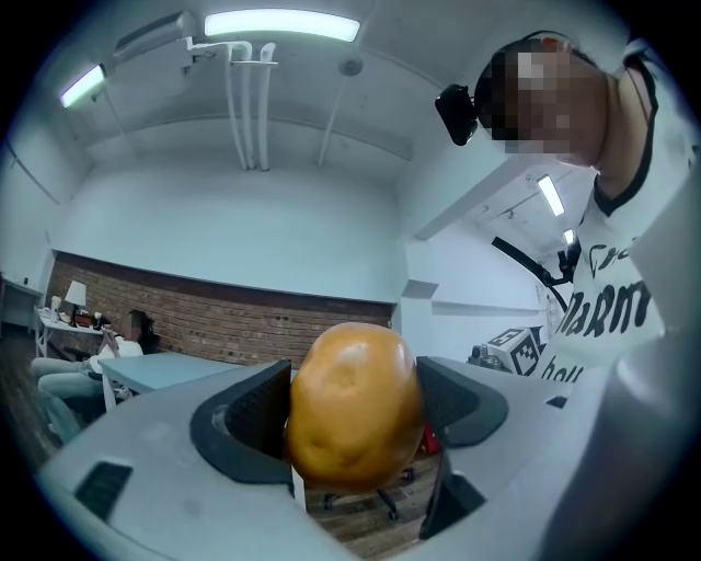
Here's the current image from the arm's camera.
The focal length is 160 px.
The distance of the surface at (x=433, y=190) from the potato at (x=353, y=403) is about 179.4cm.
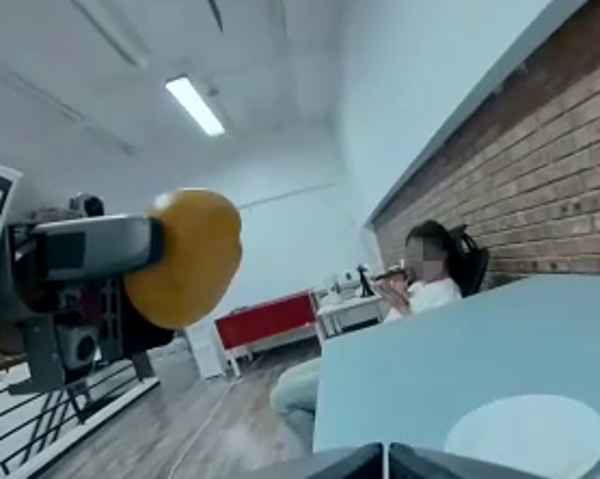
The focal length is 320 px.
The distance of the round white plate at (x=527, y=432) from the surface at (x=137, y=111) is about 453.4cm.
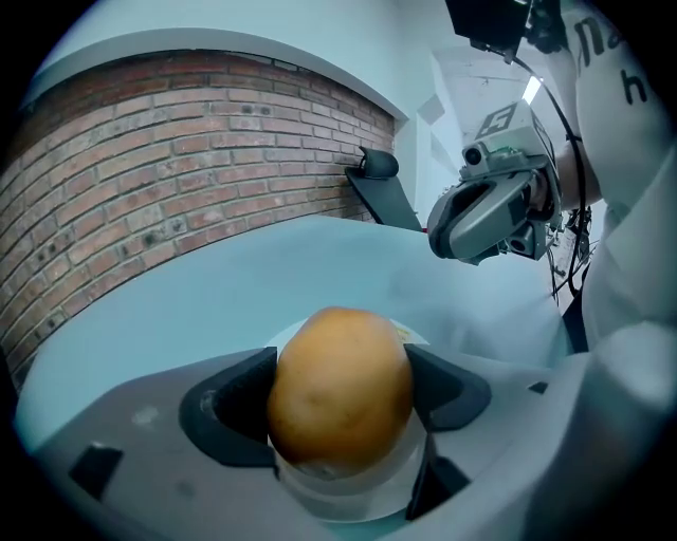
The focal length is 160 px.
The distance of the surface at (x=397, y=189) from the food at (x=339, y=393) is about 108.6cm.
